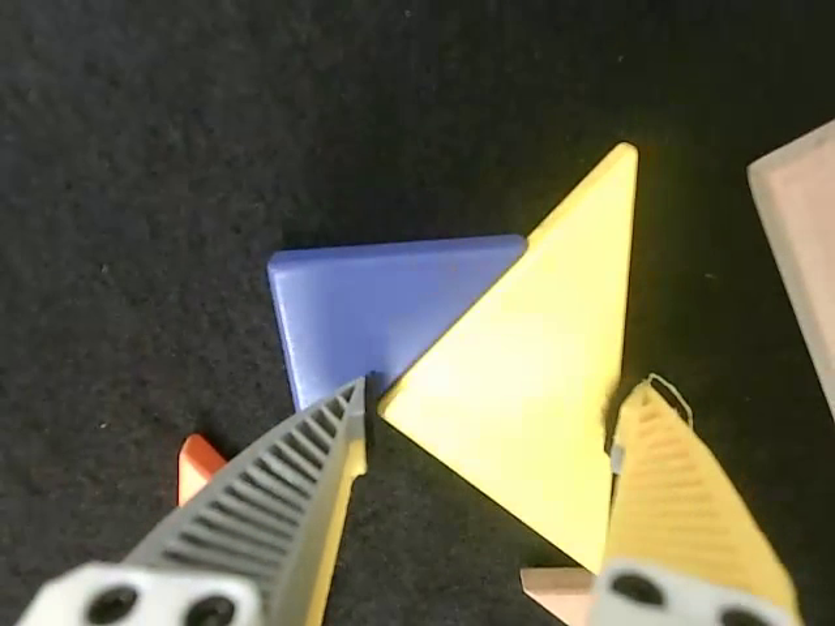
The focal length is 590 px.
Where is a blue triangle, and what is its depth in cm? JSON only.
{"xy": [360, 309], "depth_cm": 11.7}
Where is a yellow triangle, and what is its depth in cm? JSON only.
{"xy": [505, 397], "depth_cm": 12.1}
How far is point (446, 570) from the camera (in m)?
0.150
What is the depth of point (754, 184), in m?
0.111
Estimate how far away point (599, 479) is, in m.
0.130
